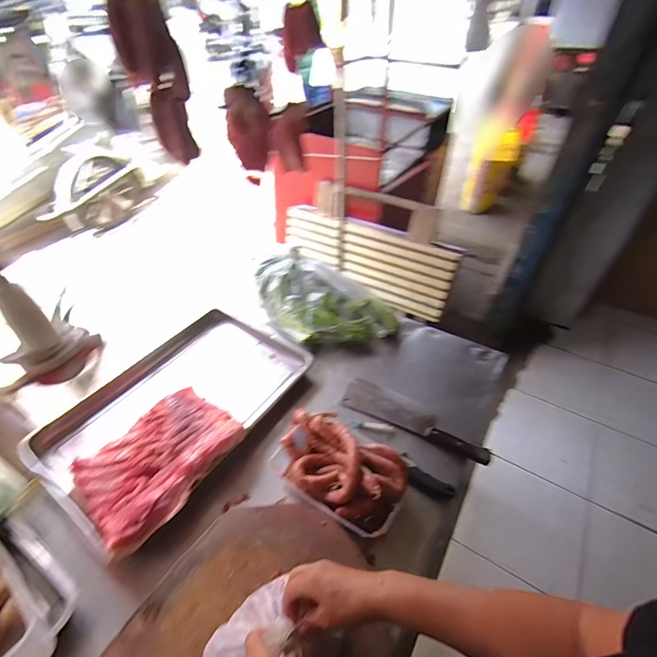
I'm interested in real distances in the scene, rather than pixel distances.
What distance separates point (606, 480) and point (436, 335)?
99.7 cm

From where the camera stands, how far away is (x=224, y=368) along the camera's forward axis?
1002 millimetres

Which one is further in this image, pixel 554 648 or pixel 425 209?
pixel 425 209

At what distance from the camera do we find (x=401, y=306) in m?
1.650

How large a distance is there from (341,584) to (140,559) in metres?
0.401

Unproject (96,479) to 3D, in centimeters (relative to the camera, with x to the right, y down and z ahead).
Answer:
(-46.2, 30.1, 73.3)

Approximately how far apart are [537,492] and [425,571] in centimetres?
89.5

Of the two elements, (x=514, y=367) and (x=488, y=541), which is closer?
(x=488, y=541)

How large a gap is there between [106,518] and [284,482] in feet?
1.077

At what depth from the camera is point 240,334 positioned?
41.53 inches

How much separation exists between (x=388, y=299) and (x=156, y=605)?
1343 mm

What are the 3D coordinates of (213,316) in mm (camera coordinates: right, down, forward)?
(-339, -34, 1090)

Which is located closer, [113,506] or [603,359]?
[113,506]

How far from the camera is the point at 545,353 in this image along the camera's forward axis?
190.9 cm

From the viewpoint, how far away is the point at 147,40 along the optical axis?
0.448 metres

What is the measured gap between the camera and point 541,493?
1339 millimetres

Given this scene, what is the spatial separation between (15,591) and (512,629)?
700 millimetres

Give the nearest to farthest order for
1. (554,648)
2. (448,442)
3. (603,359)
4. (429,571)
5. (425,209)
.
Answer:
1. (554,648)
2. (429,571)
3. (448,442)
4. (425,209)
5. (603,359)

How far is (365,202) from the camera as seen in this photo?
5.211 feet

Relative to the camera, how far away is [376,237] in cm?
160.1

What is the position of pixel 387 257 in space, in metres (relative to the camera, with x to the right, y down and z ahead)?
(0.259, -0.309, 1.613)

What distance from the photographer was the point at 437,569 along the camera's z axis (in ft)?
2.246

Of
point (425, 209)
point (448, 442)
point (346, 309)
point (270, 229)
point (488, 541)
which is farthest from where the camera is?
point (270, 229)
